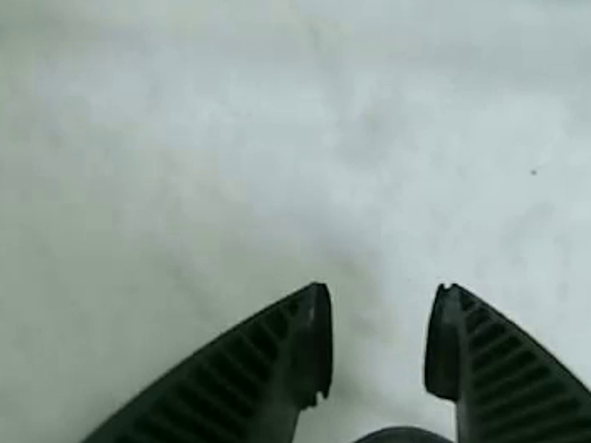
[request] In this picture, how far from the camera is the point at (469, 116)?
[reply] 0.19 m
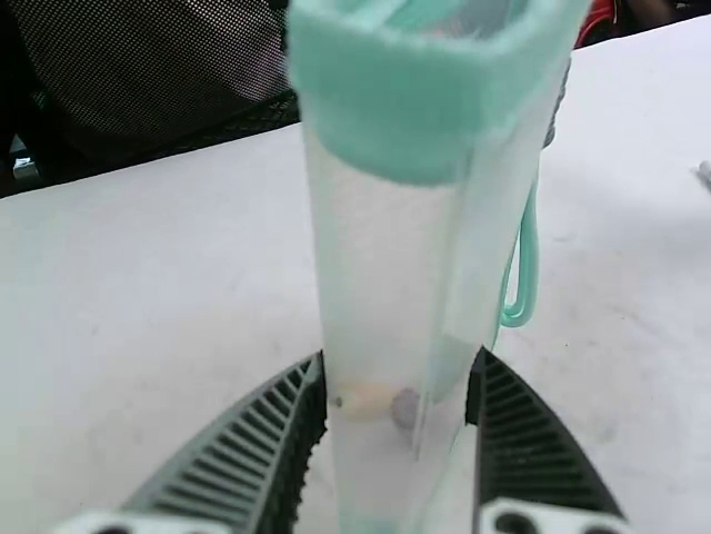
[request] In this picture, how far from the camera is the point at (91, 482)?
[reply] 0.25 m
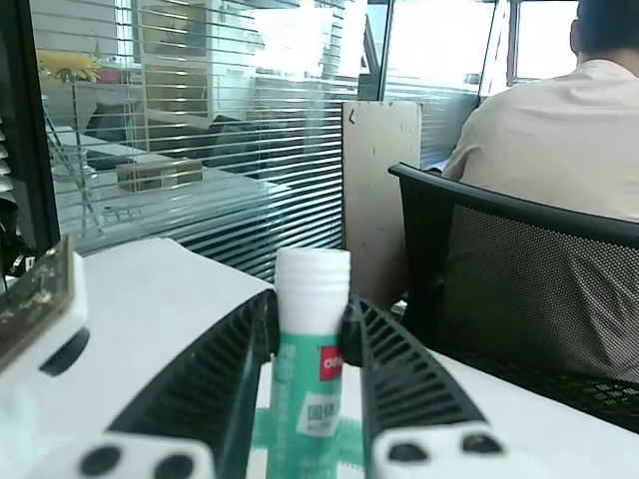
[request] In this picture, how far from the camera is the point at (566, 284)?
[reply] 0.61 m
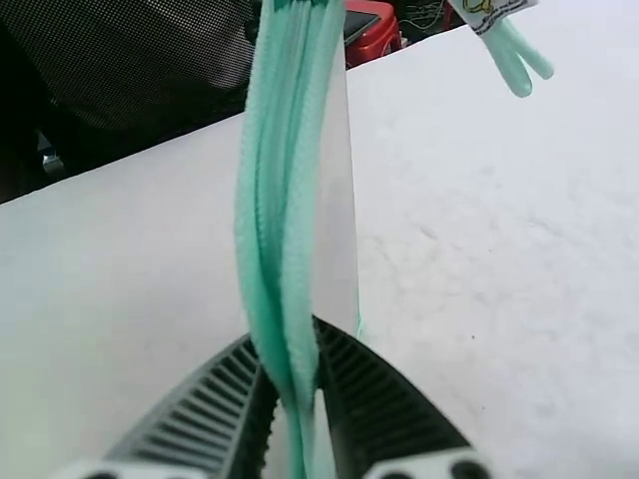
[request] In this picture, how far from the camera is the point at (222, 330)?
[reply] 0.31 m
